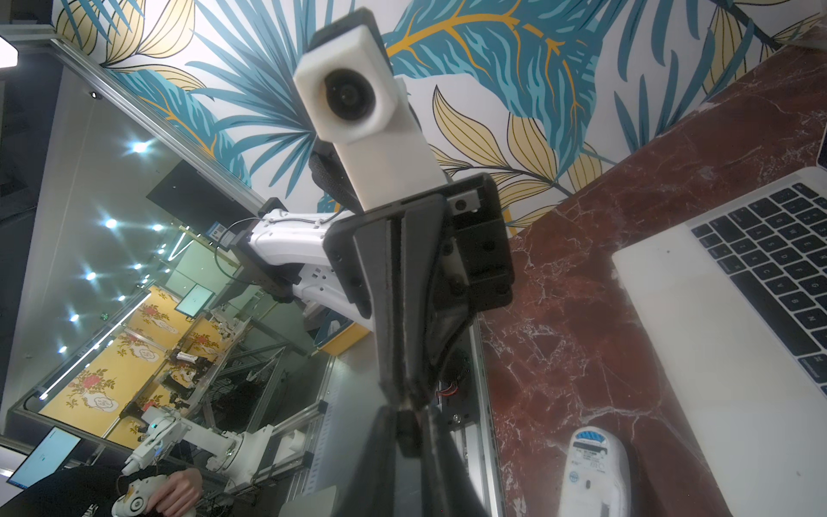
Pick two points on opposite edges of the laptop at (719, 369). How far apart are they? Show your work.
Real size: about 30.4 cm
Opposite edges: (719, 206), (719, 488)
Size in pixels = 488 - 206 = 282 px
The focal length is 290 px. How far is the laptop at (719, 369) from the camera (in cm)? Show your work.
Depth = focal length * real size / size in pixels = 290 * 30.4 / 282 = 31.3 cm
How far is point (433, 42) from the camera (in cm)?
52.7
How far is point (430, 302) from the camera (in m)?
0.110
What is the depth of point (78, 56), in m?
0.580
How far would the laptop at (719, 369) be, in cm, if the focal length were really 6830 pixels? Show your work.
Depth = focal length * real size / size in pixels = 6830 * 30.4 / 282 = 736.3 cm
